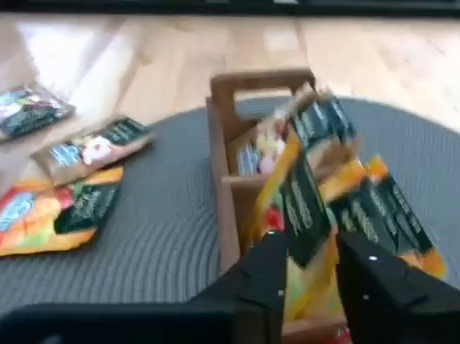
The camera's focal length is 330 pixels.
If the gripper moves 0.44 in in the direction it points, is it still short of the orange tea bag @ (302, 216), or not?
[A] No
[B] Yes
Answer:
[B]
